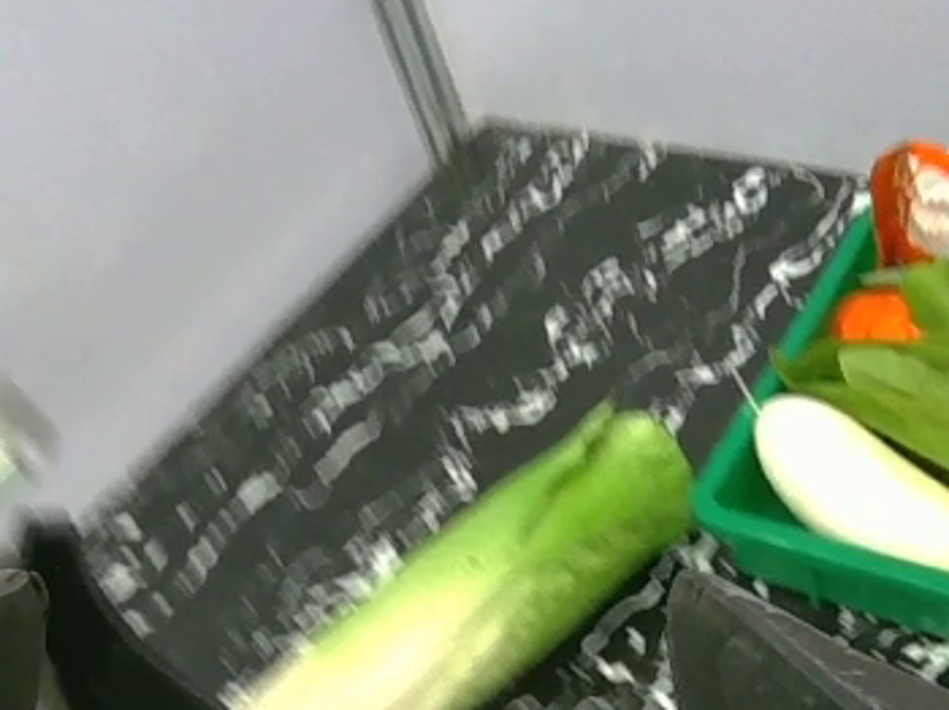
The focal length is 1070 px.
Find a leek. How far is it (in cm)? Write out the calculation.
Pixel: (500, 586)
Edges: (396, 572), (495, 694)
Apparent span = sqrt((495 - 396)**2 + (694 - 572)**2) = 157 px
Actual span ~ 7.7 cm
Distance = focal length * actual span / apparent span = 1070 * 7.7 / 157 = 52.5 cm
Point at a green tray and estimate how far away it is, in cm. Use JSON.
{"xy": [738, 510], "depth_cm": 52.5}
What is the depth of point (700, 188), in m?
0.762
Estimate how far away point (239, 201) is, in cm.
82.5
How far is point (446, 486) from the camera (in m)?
0.665
